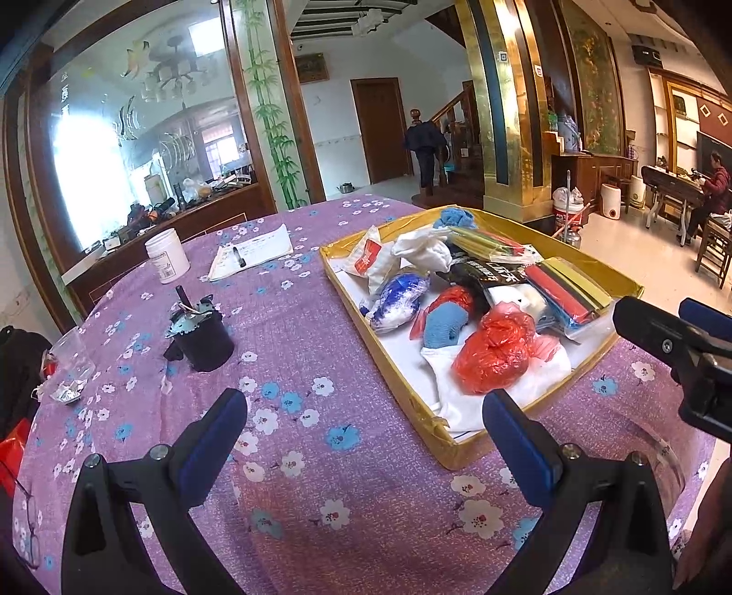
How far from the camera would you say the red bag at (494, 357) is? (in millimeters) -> 159 millimeters.
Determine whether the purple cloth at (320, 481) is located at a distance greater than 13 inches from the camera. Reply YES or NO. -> NO
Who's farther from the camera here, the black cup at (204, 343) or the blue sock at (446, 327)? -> The black cup, it's more distant.
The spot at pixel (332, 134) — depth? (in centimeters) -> About 407.7 centimeters from the camera.
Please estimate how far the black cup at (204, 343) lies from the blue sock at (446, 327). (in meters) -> I get 0.232 meters.
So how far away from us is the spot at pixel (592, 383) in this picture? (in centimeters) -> The spot at pixel (592, 383) sits about 15.9 centimeters away.
